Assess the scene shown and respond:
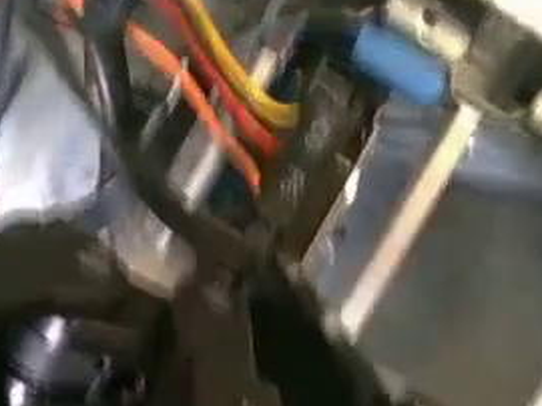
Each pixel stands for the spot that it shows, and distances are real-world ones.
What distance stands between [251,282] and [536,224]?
10.3 cm

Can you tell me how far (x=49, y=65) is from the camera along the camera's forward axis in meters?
0.283

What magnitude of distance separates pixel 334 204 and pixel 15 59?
0.128m

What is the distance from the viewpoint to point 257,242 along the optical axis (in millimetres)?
149

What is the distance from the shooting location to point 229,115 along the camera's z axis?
156 mm

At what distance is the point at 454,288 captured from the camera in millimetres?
243

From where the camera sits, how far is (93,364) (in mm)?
102

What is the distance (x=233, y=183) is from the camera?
158mm

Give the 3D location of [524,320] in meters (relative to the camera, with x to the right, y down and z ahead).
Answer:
(0.062, 0.029, 0.197)

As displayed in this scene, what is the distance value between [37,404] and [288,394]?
0.127 ft

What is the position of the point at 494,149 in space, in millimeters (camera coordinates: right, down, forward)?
(54, -12, 200)

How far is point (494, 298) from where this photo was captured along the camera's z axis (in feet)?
0.712

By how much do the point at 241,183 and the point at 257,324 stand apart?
33 mm

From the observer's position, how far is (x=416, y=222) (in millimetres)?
160

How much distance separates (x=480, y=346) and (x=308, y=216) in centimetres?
8.2

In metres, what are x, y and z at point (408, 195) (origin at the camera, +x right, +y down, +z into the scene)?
(0.027, -0.001, 0.160)

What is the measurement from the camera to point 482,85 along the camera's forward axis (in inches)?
6.26
